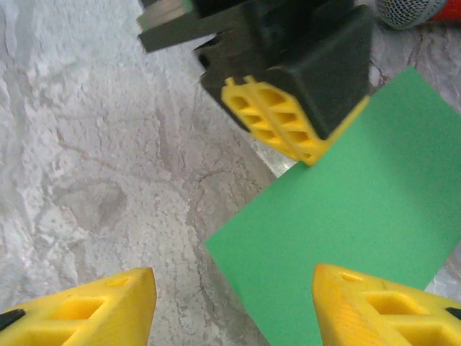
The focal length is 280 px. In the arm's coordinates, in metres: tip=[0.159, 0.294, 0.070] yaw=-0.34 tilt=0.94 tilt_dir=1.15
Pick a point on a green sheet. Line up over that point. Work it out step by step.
Green sheet: pixel (375, 210)
Where the gripper would land: (223, 295)
Offset right in the picture ≈ 0.082 m
Offset up in the picture ≈ 0.041 m
Picture right, in the arm's axes = (cos(yaw), sin(yaw)) = (cos(-0.34), sin(-0.34)) = (0.943, -0.333)
Picture up, in the arm's axes = (-sin(yaw), cos(yaw)) = (0.333, 0.943)
Move = offset right × picture right + offset up × picture up = 0.082 × (0.943, -0.333) + 0.041 × (0.333, 0.943) = (0.091, 0.011) m
Goal = tip + move = (0.159, 0.294) + (0.091, 0.011) = (0.250, 0.305) m
Length of the move = √(0.091² + 0.011²) = 0.092 m
Already lined up (within 0.02 m)? 0.092 ≥ 0.02, so no
